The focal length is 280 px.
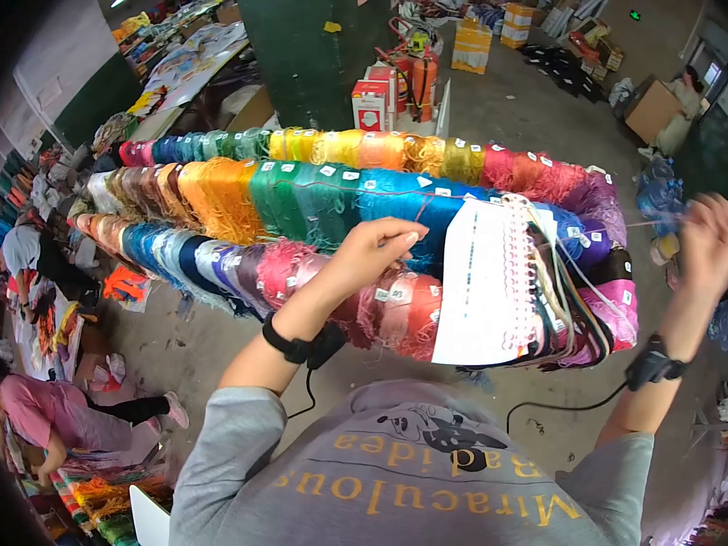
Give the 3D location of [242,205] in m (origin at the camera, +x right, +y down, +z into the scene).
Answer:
(-0.299, -0.164, 0.630)

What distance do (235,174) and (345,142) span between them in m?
0.288

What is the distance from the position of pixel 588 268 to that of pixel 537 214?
8.42 inches

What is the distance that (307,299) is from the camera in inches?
11.86

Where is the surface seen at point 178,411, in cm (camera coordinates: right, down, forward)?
(-115.4, 82.9, 128.0)

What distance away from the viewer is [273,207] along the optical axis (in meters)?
0.599

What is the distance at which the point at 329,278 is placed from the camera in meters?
0.303

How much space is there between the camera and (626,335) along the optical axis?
0.362 meters

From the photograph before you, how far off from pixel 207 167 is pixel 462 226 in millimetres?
600

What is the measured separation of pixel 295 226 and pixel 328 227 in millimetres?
90

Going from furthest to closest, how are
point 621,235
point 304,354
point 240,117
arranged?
point 240,117
point 621,235
point 304,354

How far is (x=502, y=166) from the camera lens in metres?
0.593

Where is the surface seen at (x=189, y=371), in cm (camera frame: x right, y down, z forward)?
(-107.1, 58.1, 138.1)

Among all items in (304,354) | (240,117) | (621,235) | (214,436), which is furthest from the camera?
(240,117)

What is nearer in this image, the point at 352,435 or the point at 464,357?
the point at 352,435

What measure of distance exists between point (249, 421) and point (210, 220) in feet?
1.984

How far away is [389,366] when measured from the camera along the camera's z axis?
1421mm

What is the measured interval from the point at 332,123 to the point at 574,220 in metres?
1.127

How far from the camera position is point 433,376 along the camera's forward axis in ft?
4.472

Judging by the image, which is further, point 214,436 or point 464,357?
point 464,357

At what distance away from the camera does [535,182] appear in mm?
591

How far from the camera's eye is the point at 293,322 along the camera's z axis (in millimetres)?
307

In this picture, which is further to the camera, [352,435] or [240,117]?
[240,117]
